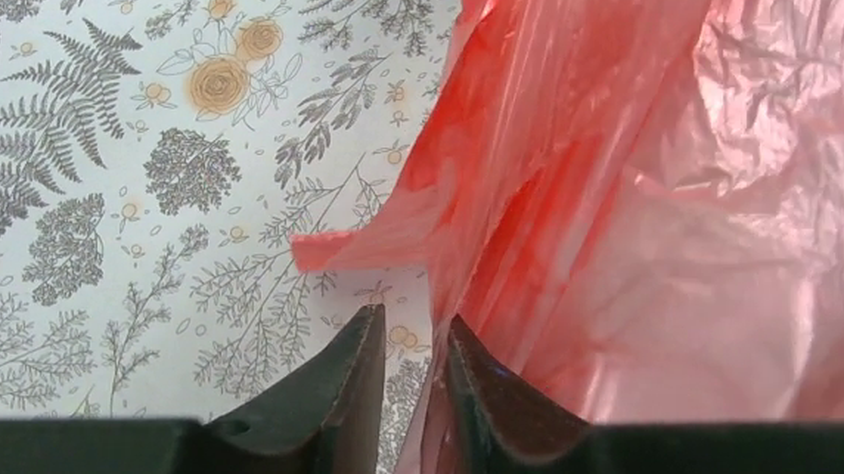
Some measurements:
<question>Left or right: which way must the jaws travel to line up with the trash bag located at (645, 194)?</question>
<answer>right</answer>
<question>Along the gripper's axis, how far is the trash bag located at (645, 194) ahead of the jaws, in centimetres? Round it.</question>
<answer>8</answer>
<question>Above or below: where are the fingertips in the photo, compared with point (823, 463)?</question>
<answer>above</answer>
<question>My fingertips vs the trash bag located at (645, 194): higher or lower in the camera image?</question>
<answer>lower</answer>
